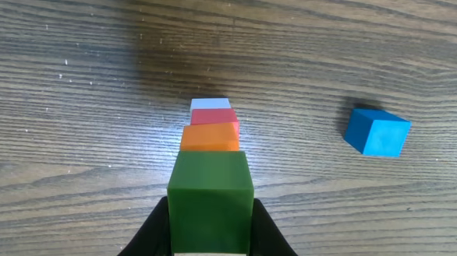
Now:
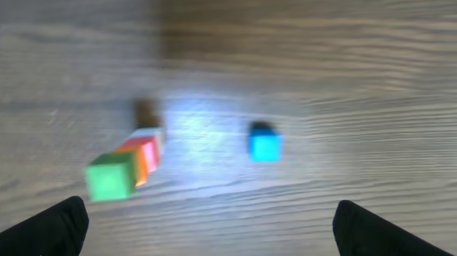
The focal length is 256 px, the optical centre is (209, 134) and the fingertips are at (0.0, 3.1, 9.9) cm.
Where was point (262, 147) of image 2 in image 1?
[381, 136]
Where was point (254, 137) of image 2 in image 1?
[372, 121]
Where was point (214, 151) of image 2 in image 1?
[295, 137]
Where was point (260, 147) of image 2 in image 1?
[377, 136]
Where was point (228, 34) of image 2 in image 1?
out of view
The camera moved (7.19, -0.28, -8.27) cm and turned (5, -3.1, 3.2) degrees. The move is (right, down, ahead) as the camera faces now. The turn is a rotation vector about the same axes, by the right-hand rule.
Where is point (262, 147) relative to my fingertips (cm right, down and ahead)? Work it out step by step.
In image 1: (381, 136)
Lens distortion: small
With the camera's turn undone = (381, 136) rotated by (-5, 3.1, -3.2) degrees = (403, 148)
Shift in x = 403 − 262 = 141 px
Pixels from centre = 403 − 209 = 194 px
Depth = (focal length × move right − pixels from centre × move ahead) / shift = (256 × 7.19 − 194 × (-8.27)) / 141 = (1840.64 − (-1604.38)) / 141 = 3445.02 / 141 = 24.4 cm
Right of the camera = (x − centre x) × depth / focal length = (262 − 209) × 24.4 / 256 = 5.1 cm
Down from the camera = (y − centre y) × depth / focal length = (147 − 134) × 24.4 / 256 = 1.2 cm
Offset = (right, down, depth) − fingertips = (5.1, 1.2, 24.4) − (0.0, 3.1, 9.9) = (5.1, -1.9, 14.5) cm
If I closed now, would that point be between the fingertips? no
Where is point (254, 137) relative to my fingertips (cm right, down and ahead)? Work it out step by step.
In image 1: (372, 121)
Lens distortion: small
With the camera's turn undone = (372, 121) rotated by (-5, 3.1, -3.2) degrees = (391, 133)
Shift in x = 391 − 254 = 137 px
Pixels from centre = 391 − 209 = 182 px
Depth = (focal length × move right − pixels from centre × move ahead) / shift = (256 × 7.19 − 182 × (-8.27)) / 137 = (1840.64 − (-1505.14)) / 137 = 3345.78 / 137 = 24.4 cm
Right of the camera = (x − centre x) × depth / focal length = (254 − 209) × 24.4 / 256 = 4.3 cm
Down from the camera = (y − centre y) × depth / focal length = (137 − 134) × 24.4 / 256 = 0.3 cm
Offset = (right, down, depth) − fingertips = (4.3, 0.3, 24.4) − (0.0, 3.1, 9.9) = (4.3, -2.8, 14.5) cm
If I closed now, would that point be between the fingertips? no
